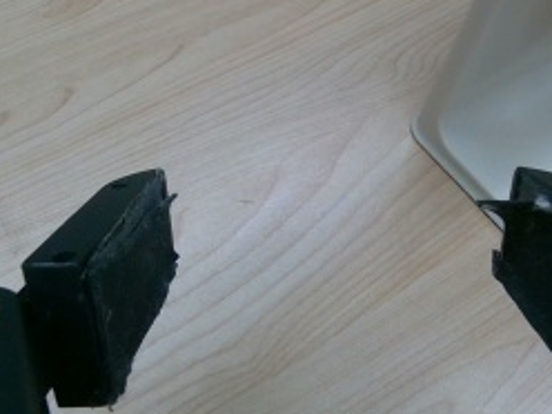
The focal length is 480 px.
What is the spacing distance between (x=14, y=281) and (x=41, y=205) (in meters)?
0.037

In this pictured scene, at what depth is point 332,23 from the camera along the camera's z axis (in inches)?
11.60

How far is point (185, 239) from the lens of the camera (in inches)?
8.67

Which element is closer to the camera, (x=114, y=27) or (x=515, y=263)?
(x=515, y=263)

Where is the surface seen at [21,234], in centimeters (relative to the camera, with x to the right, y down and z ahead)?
(-11.2, 1.2, 21.9)

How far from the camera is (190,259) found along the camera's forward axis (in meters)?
0.216

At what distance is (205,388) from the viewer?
18.9 centimetres

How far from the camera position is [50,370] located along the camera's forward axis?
0.255 feet

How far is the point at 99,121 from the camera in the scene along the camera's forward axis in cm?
25.2

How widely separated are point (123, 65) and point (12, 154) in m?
0.075

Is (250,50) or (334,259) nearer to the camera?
(334,259)

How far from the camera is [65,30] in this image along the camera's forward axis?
11.13 inches

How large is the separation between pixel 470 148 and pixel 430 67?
0.225 ft

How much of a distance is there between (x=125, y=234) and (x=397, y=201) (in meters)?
0.170

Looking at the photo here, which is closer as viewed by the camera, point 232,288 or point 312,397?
point 312,397

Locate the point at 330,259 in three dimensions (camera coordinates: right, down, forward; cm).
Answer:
(2.5, 2.4, 21.7)

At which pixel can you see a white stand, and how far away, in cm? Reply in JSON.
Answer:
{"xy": [544, 114], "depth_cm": 24.8}

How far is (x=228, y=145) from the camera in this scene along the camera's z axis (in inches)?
9.71
